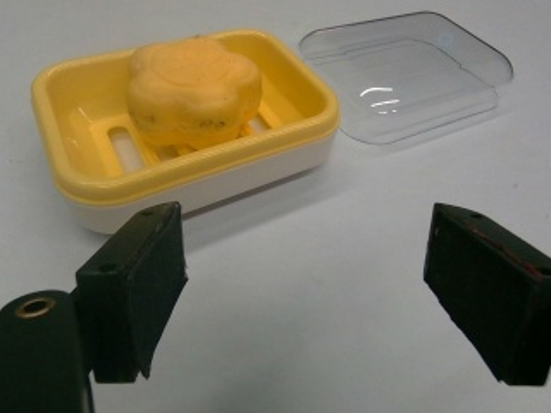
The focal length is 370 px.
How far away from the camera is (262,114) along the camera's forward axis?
0.208m

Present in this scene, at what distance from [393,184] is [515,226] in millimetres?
63

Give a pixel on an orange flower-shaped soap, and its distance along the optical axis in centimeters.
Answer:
[193,92], 15.7 centimeters

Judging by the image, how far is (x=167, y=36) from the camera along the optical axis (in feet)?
0.883

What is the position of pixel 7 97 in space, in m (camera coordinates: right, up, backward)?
(-0.154, 0.063, -0.210)

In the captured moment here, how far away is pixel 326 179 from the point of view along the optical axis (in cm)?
19.5

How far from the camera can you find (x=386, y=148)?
216mm

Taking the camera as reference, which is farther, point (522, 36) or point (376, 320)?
point (522, 36)

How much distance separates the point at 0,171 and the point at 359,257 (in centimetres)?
17.5

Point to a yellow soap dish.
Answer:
[68,129]

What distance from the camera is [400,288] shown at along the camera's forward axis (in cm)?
16.0

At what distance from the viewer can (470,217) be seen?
0.286 feet

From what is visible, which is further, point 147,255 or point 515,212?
point 515,212

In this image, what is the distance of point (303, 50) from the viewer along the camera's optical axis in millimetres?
274

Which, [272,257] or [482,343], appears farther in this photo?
[272,257]

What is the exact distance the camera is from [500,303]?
7.3 centimetres

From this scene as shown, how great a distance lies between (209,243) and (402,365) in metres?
0.091

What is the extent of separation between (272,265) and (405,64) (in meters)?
0.201

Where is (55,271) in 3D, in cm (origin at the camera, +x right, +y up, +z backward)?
(-8.9, -2.6, -14.8)
